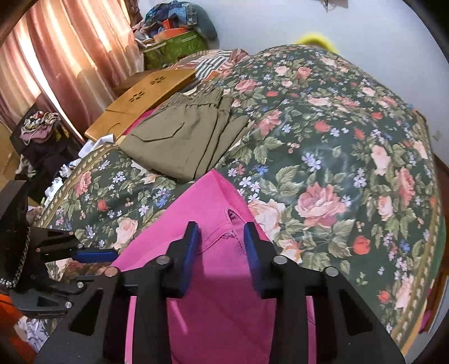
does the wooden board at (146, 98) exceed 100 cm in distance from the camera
Nope
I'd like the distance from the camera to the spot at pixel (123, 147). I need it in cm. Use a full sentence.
Relative to the camera, the spot at pixel (123, 147) sits at a depth of 29.4 cm.
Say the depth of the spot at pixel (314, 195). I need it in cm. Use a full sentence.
In this image, the depth of the spot at pixel (314, 195) is roughly 19.5 cm.
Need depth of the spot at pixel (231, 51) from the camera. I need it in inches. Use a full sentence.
Relative to the camera, the spot at pixel (231, 51) sits at a depth of 29.0 in.
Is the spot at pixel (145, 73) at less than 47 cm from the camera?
Nope
